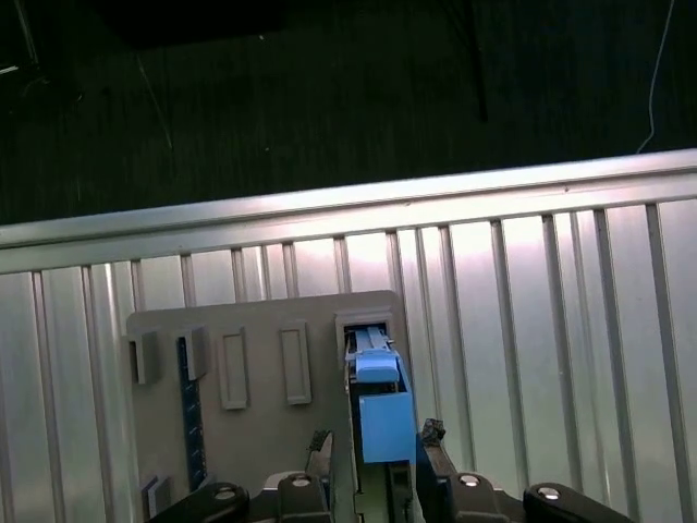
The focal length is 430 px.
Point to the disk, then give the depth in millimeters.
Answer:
[378, 372], 165 millimeters

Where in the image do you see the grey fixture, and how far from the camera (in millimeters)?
(256, 320), 319 millimeters

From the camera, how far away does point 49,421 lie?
1.076 ft

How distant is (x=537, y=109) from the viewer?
1144 millimetres

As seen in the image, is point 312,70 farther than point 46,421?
Yes

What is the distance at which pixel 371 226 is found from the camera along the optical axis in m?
0.328

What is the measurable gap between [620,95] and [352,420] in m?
1.326

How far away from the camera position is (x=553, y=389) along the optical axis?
0.323 meters

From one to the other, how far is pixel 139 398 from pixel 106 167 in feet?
3.406

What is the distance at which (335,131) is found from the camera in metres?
1.143

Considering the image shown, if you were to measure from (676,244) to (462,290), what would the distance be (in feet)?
0.547

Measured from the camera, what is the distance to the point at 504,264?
327 millimetres

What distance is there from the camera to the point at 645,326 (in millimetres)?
322

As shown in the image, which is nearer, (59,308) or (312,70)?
(59,308)

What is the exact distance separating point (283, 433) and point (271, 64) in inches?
42.37

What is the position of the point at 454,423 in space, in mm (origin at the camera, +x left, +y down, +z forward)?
(-80, 118, 324)

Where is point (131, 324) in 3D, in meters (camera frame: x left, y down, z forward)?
(0.164, 0.044, 0.322)

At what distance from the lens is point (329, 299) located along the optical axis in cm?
32.0
